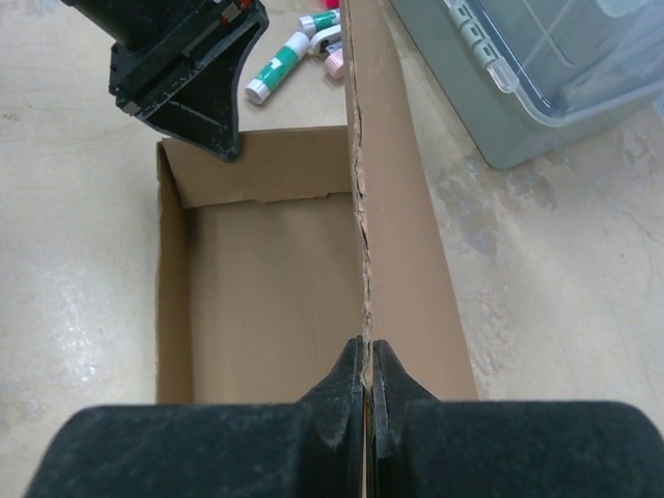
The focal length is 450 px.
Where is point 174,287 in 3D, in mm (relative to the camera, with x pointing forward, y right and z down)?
(350, -117, 29)

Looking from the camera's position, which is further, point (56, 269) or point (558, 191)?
point (558, 191)

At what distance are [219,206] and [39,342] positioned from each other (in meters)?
0.168

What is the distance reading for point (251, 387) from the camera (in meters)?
0.356

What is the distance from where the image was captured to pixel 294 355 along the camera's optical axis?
365mm

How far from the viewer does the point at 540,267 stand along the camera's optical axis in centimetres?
40.2

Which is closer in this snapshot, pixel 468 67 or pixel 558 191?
pixel 468 67

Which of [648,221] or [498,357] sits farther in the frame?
[648,221]

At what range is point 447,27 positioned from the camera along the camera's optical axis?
14.99 inches

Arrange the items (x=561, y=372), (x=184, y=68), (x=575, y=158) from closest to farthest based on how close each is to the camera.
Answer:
1. (x=184, y=68)
2. (x=561, y=372)
3. (x=575, y=158)

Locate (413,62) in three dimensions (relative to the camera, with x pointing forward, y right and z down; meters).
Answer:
(0.465, 0.085, -0.194)

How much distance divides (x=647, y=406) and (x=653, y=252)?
14.8 centimetres

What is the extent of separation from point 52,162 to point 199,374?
222mm

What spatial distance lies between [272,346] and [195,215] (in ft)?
0.424

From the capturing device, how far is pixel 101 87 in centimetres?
43.0

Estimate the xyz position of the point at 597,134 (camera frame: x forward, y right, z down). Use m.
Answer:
(0.453, 0.282, -0.122)

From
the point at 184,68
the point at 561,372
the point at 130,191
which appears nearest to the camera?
the point at 184,68

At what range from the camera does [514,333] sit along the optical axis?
380 mm

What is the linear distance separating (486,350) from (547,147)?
0.200 m

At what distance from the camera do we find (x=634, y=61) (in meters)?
0.294

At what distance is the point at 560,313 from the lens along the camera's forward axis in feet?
1.275

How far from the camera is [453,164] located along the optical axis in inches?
16.91

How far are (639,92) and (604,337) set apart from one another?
21.1 cm
